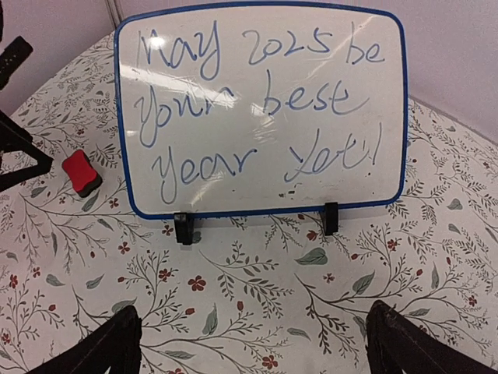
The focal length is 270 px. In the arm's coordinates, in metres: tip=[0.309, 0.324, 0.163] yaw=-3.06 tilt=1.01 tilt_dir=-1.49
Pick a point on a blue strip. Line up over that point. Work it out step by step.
Blue strip: pixel (275, 210)
Spot straight below the gripper: (253, 331)
Gap right in the picture ≈ 0.025 m
Gap up in the picture ≈ 0.117 m
Picture right, in the arm's axes = (cos(yaw), sin(yaw)) = (cos(-3.06), sin(-3.06)) = (-0.997, -0.082)
Picture up, in the arm's axes = (-sin(yaw), cos(yaw)) = (0.082, -0.997)
Move = gap right × picture right + gap up × picture up = 0.025 × (-0.997, -0.082) + 0.117 × (0.082, -0.997) = (-0.015, -0.119) m
Goal = tip + move = (0.309, 0.324) + (-0.015, -0.119) = (0.294, 0.205) m
Length of the move = √((-0.015)² + (-0.119)²) = 0.120 m
Lined up to begin with (within 0.02 m)? 0.120 ≥ 0.02, so no
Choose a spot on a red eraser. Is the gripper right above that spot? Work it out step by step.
Red eraser: pixel (85, 179)
Spot straight below the gripper: (253, 331)
Gap right in the picture ≈ -0.209 m
Gap up in the picture ≈ 0.162 m
Picture right, in the arm's axes = (cos(yaw), sin(yaw)) = (cos(-3.06), sin(-3.06)) = (-0.997, -0.082)
Picture up, in the arm's axes = (-sin(yaw), cos(yaw)) = (0.082, -0.997)
Move = gap right × picture right + gap up × picture up = -0.209 × (-0.997, -0.082) + 0.162 × (0.082, -0.997) = (0.222, -0.144) m
Goal = tip + move = (0.309, 0.324) + (0.222, -0.144) = (0.531, 0.180) m
Length of the move = √(0.222² + (-0.144)²) = 0.265 m
Lined up (within 0.02 m)? 0.265 ≥ 0.02, so no
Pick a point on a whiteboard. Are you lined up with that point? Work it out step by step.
Whiteboard: pixel (260, 108)
Spot straight below the gripper: (253, 331)
Gap right in the picture ≈ 0.009 m
Gap up in the picture ≈ 0.183 m
Picture right, in the arm's axes = (cos(yaw), sin(yaw)) = (cos(-3.06), sin(-3.06)) = (-0.997, -0.082)
Picture up, in the arm's axes = (-sin(yaw), cos(yaw)) = (0.082, -0.997)
Move = gap right × picture right + gap up × picture up = 0.009 × (-0.997, -0.082) + 0.183 × (0.082, -0.997) = (0.006, -0.183) m
Goal = tip + move = (0.309, 0.324) + (0.006, -0.183) = (0.315, 0.141) m
Length of the move = √(0.006² + (-0.183)²) = 0.183 m
Lined up (within 0.02 m)? 0.183 ≥ 0.02, so no
